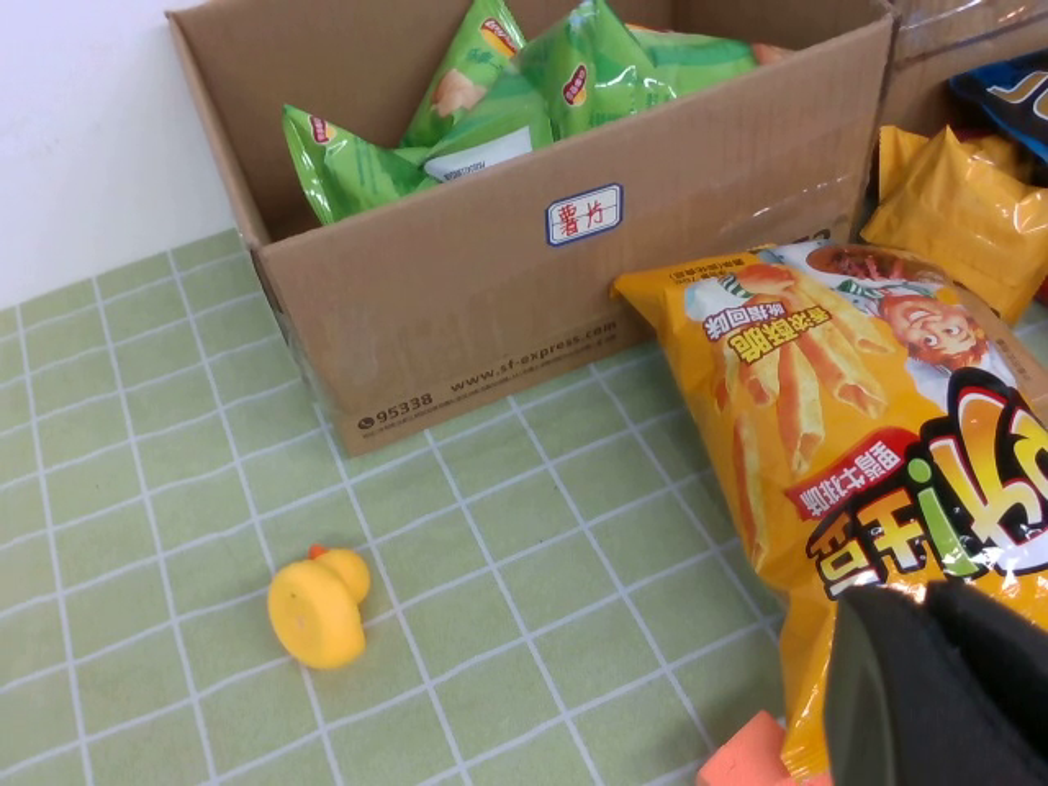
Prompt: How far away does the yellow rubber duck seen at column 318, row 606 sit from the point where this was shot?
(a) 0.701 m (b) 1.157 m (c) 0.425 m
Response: c

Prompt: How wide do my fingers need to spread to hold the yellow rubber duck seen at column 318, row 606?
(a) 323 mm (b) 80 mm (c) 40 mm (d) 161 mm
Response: c

